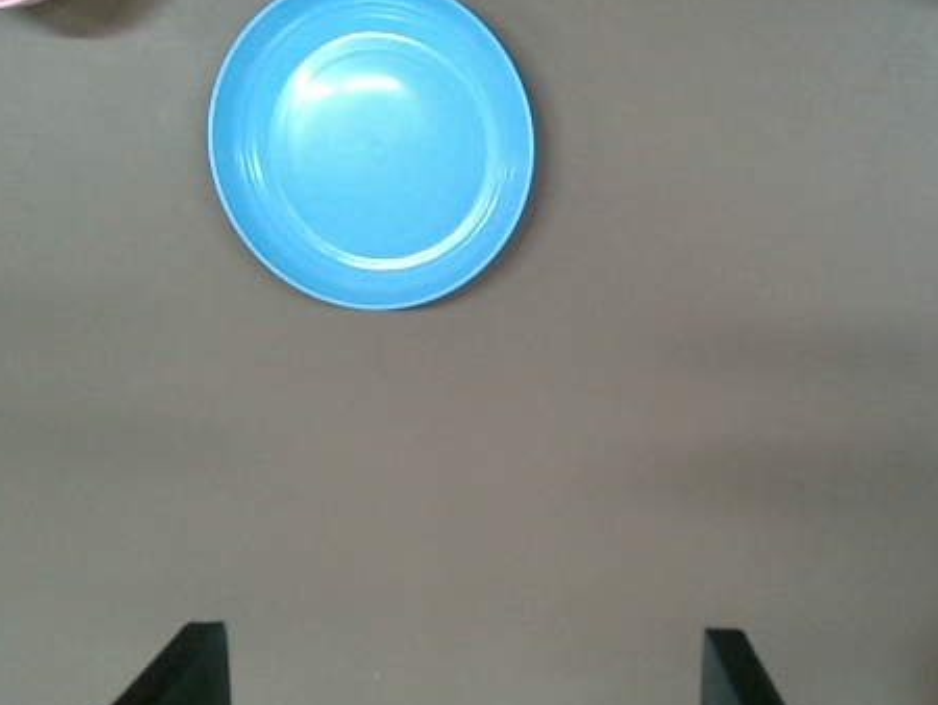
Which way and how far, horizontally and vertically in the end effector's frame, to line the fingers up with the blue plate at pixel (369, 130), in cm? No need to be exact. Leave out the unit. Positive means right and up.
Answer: (-8, 16)
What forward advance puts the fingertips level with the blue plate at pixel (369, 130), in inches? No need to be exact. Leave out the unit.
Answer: 14
